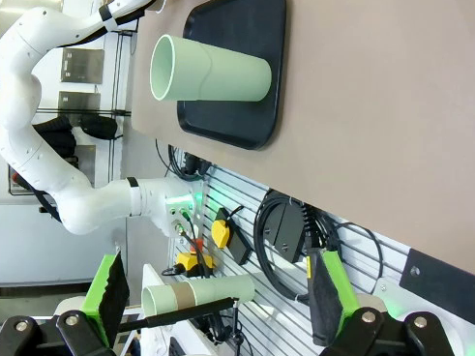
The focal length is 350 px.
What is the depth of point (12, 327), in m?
0.089
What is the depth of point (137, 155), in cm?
390.9
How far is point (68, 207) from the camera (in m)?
0.870
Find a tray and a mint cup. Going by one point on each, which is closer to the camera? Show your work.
Tray: at (260, 26), depth ≈ 51.3 cm
Mint cup: at (212, 80), depth ≈ 44.7 cm
Compare the depths: 44.7 < 51.3
Closer: mint cup
